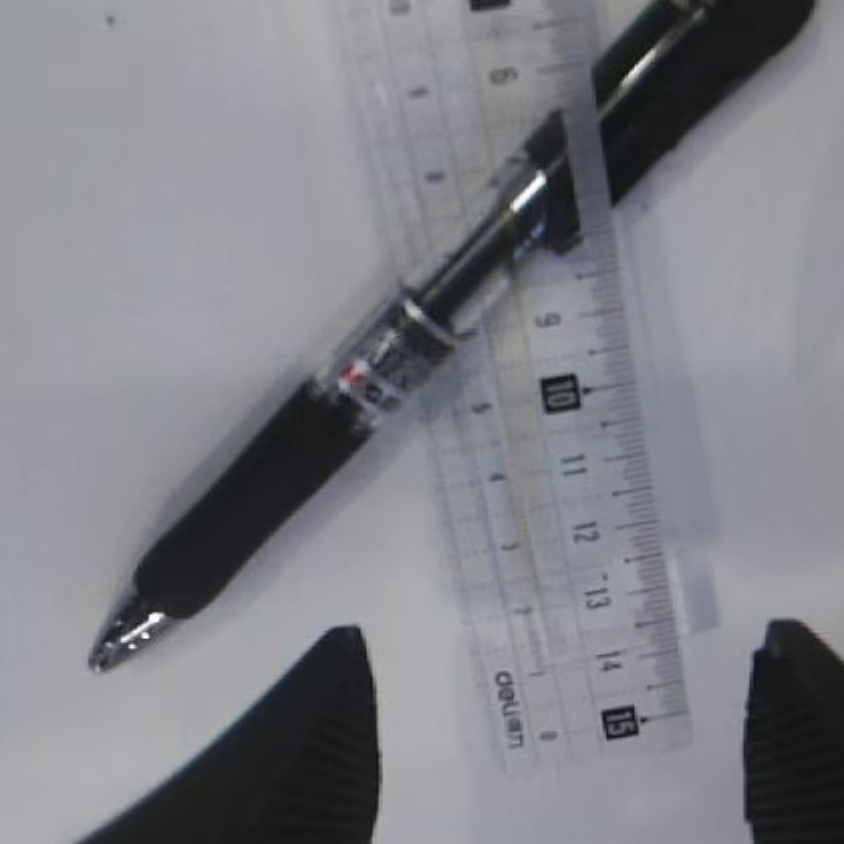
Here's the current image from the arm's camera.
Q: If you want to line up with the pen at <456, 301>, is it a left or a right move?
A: left
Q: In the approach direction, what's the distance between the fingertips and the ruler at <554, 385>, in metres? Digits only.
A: 0.032
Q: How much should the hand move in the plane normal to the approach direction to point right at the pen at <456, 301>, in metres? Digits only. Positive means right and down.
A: [-0.013, -0.036]
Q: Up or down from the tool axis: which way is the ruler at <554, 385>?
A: up
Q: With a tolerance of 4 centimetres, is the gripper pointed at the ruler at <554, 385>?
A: Yes.
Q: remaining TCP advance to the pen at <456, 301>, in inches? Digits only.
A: 1.1
